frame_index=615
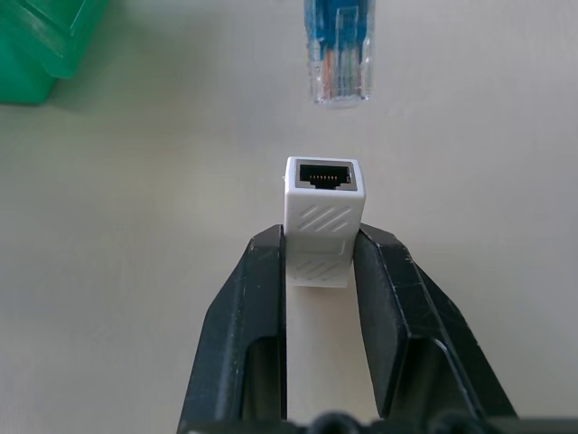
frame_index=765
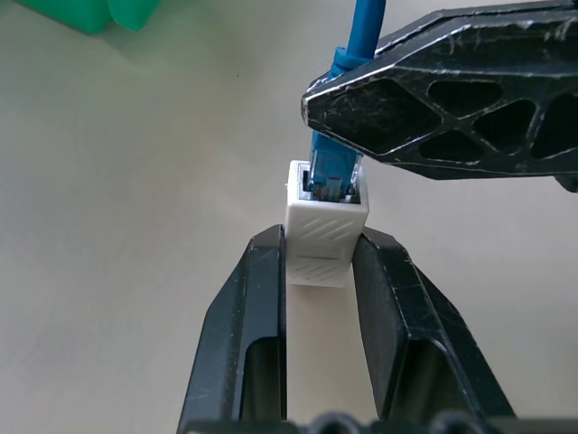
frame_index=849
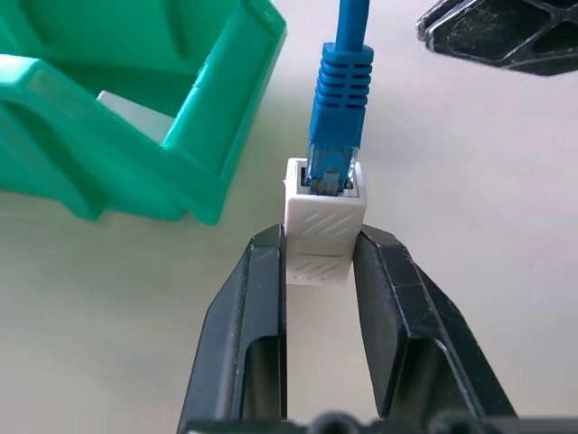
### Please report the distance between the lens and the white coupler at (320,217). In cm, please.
8.7 cm

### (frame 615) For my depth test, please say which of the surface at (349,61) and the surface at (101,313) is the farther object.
the surface at (101,313)

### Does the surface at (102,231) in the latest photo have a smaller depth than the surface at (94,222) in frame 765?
no

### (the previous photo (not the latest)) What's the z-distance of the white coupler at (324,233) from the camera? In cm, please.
9.1 cm

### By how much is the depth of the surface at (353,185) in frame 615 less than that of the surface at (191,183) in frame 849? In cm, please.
3.4 cm

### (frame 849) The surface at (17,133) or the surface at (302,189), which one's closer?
the surface at (302,189)

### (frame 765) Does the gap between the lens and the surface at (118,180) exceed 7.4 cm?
yes

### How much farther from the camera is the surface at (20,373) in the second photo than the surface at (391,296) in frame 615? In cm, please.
2.2 cm

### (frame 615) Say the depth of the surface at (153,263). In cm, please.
11.2 cm

